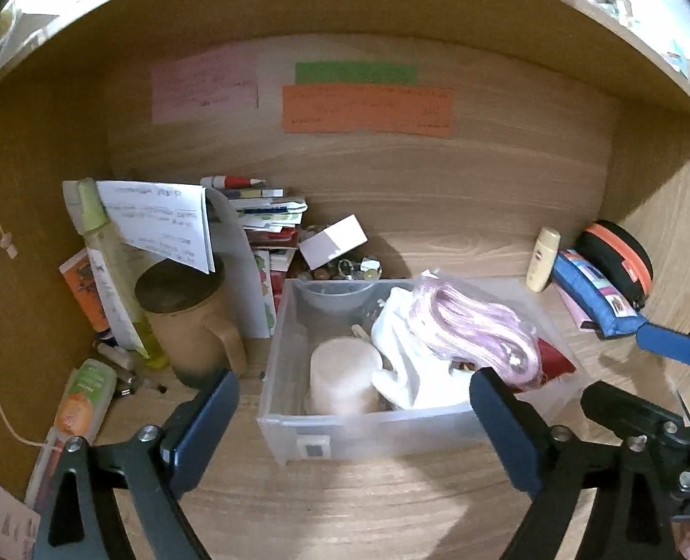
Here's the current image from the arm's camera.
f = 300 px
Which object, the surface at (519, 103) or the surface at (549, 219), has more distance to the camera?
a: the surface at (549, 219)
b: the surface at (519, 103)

a

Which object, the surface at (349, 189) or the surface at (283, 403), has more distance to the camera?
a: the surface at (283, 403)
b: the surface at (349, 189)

b

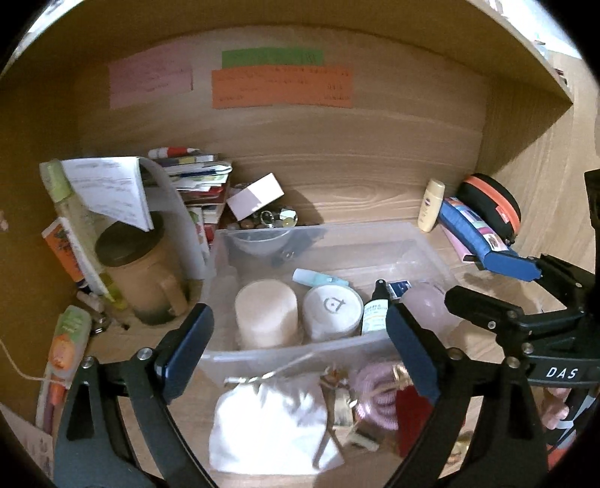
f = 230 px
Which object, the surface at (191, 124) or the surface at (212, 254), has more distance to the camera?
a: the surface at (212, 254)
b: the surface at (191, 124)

b

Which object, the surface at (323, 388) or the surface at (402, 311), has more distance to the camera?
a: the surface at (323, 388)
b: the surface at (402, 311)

a

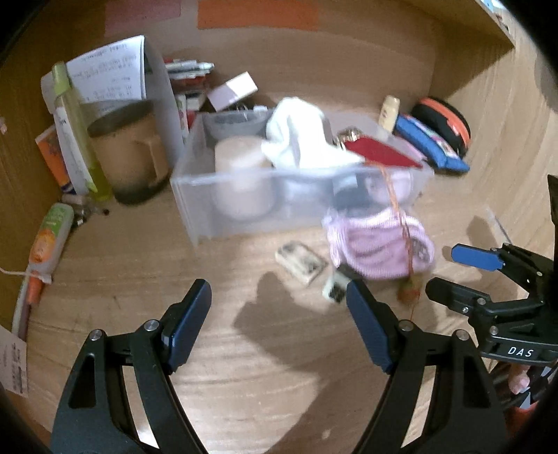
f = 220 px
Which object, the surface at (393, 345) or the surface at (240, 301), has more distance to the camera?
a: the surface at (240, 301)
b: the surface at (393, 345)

a

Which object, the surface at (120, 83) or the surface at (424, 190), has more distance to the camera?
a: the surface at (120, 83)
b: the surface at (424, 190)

b

